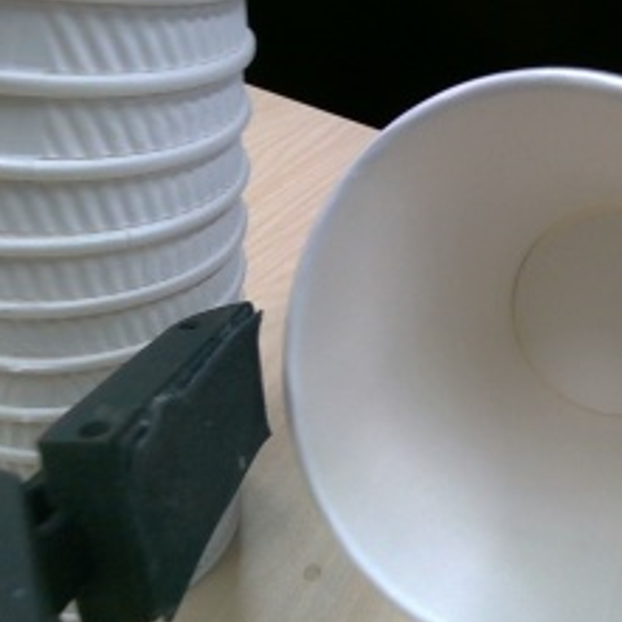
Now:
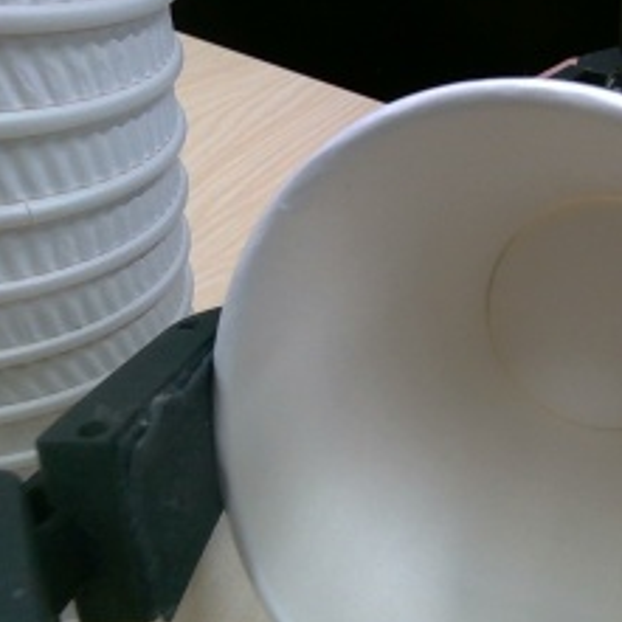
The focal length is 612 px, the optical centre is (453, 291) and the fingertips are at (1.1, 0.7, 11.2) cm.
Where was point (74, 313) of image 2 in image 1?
[154, 324]
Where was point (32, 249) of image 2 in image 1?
[127, 268]
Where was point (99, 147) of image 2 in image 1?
[185, 184]
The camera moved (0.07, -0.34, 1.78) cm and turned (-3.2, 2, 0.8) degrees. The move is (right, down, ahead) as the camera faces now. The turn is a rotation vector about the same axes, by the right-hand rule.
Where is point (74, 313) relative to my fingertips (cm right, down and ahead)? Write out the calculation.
In image 1: (154, 324)
Lens distortion: small
Without the rotation = (154, 324) rotated by (3.2, -2, -0.8) degrees = (128, 294)
Disparity in x = 128 − 74 = 54 px
Pixels from centre = 128 − 453 = -325 px
Depth = (focal length × move right − pixels from centre × move ahead) / disparity = (612 × 0.07 − (-325) × 1.78) / 54 = (42.84 − (-578.5)) / 54 = 621.34 / 54 = 11.5 cm
Right of the camera = (x − centre x) × depth / focal length = (74 − 453) × 11.5 / 612 = -7.1 cm
Down from the camera = (y − centre y) × depth / focal length = (313 − 291) × 11.5 / 612 = 0.4 cm
Offset = (right, down, depth) − fingertips = (-7.1, 0.4, 11.5) − (1.1, 0.7, 11.2) = (-8.2, -0.3, 0.3) cm
If I closed now, would that point be between the fingertips? no
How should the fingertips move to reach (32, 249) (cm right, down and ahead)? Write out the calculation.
In image 1: (127, 268)
Lens distortion: small
Without the rotation = (127, 268) rotated by (3.2, -2, -0.8) degrees = (97, 238)
Disparity in x = 97 − 32 = 65 px
Pixels from centre = 97 − 453 = -356 px
Depth = (focal length × move right − pixels from centre × move ahead) / disparity = (612 × 0.07 − (-356) × 1.78) / 65 = (42.84 − (-633.68)) / 65 = 676.52 / 65 = 10.4 cm
Right of the camera = (x − centre x) × depth / focal length = (32 − 453) × 10.4 / 612 = -7.2 cm
Down from the camera = (y − centre y) × depth / focal length = (249 − 291) × 10.4 / 612 = -0.7 cm
Offset = (right, down, depth) − fingertips = (-7.2, -0.7, 10.4) − (1.1, 0.7, 11.2) = (-8.3, -1.4, -0.8) cm
If I closed now, would that point be between the fingertips? no
